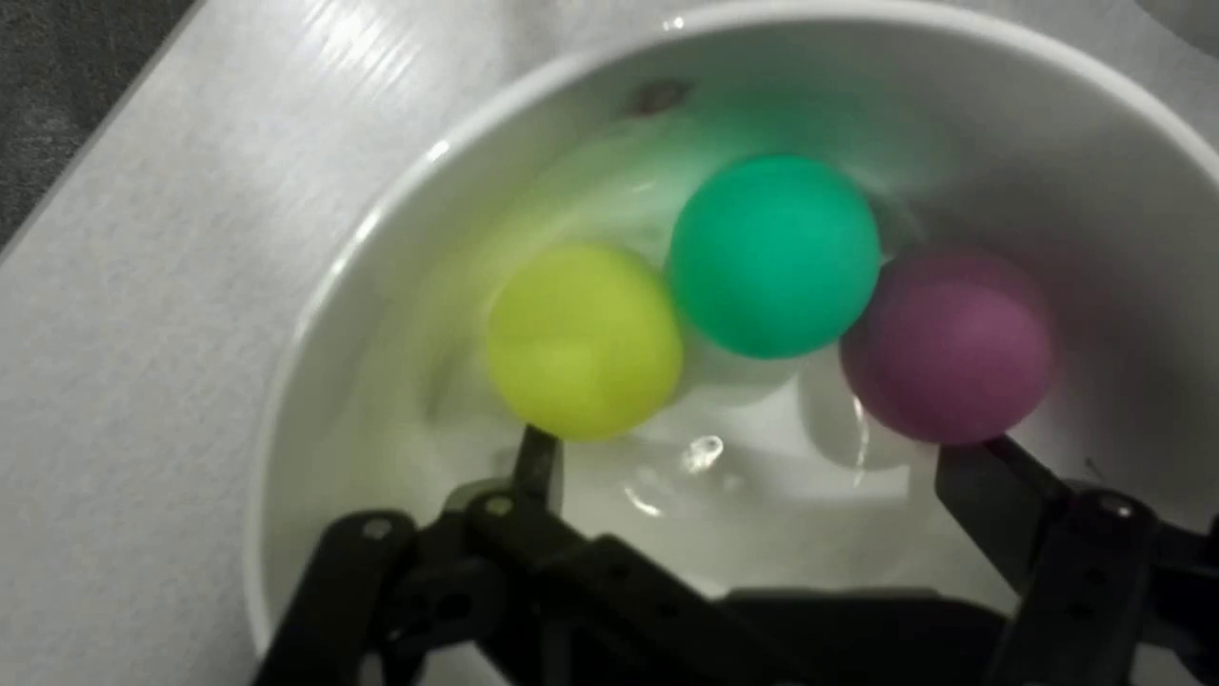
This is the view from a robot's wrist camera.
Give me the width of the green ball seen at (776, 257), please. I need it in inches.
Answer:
1.6 in
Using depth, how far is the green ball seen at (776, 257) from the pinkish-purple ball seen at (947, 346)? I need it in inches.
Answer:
1.5 in
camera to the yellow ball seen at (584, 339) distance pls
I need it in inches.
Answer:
5.4 in
